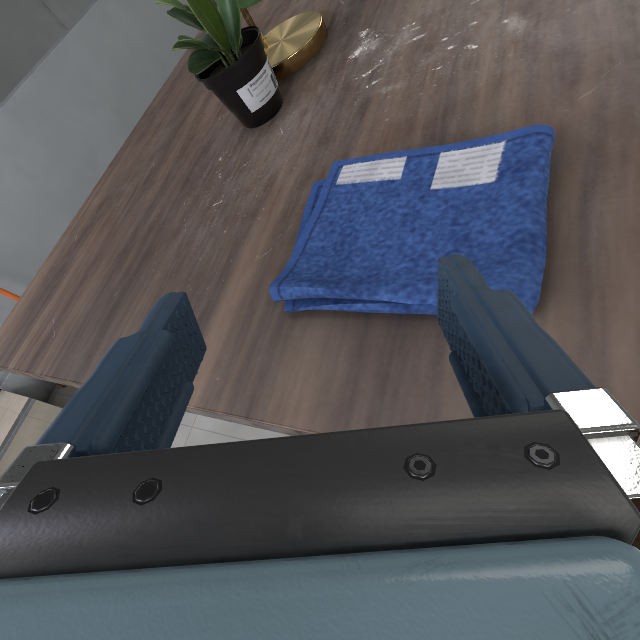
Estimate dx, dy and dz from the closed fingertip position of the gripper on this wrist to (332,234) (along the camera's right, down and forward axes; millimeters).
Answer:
(13, -66, 176)

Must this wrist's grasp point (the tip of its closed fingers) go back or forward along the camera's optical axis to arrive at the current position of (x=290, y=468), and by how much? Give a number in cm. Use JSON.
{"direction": "back", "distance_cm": 9.1}

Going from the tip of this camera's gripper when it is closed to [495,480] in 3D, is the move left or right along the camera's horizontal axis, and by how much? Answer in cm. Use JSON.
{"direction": "right", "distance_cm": 2.7}

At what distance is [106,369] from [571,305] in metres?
0.246

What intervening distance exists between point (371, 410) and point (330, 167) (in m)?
0.268

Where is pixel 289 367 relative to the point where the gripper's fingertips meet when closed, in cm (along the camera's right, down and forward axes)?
(-2.2, 4.3, 15.3)

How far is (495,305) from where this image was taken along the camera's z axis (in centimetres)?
10.8

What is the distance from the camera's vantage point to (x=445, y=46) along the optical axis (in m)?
0.424

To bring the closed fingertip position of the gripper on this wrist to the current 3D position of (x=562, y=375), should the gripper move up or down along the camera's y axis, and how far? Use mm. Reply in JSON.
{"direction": "down", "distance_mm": 17}

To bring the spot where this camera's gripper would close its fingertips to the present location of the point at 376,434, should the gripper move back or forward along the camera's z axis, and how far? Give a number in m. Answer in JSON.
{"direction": "back", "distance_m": 0.088}

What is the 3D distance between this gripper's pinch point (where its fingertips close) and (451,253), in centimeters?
15.1

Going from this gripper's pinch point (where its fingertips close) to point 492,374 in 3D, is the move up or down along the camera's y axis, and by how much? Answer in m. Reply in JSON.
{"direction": "down", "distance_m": 0.018}

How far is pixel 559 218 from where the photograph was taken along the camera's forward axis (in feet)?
0.871

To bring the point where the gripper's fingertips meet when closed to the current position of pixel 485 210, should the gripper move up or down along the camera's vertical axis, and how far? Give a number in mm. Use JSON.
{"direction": "up", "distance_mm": 70}

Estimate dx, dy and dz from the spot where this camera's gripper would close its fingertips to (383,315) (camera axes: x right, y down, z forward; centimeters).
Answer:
(5.0, 0.2, 13.7)

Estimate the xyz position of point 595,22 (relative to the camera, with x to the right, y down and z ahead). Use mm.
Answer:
(240, -259, 341)

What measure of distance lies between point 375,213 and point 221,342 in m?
0.176

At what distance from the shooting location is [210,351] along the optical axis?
0.355m

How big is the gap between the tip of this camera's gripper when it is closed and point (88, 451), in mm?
90

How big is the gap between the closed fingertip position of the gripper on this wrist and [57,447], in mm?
94
